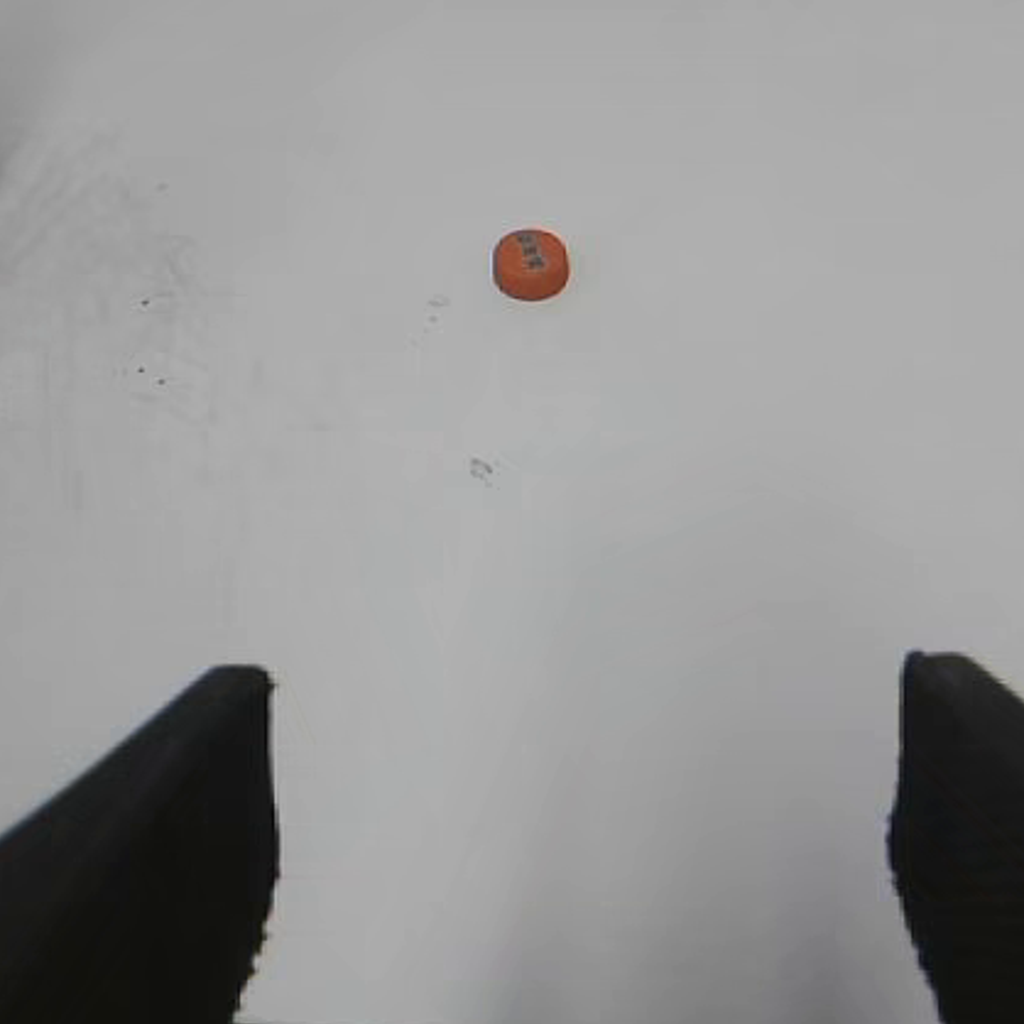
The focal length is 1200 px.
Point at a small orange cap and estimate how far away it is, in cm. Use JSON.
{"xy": [532, 256], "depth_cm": 46.0}
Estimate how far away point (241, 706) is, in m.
0.106
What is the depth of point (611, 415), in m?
0.432
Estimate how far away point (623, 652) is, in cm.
37.5
